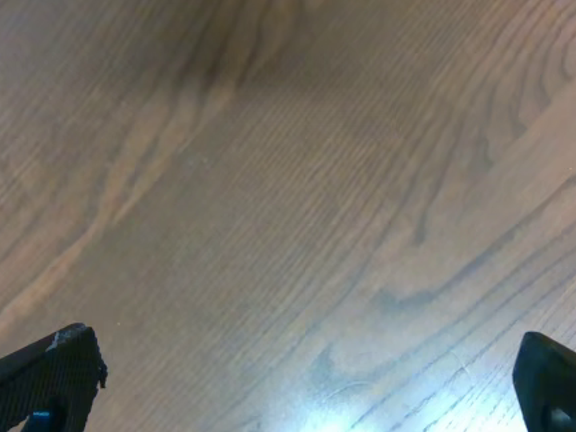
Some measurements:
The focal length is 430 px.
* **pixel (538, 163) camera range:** 31.1 centimetres
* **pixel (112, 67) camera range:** 34.4 centimetres
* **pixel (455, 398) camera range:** 31.2 centimetres
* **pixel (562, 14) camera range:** 31.2 centimetres
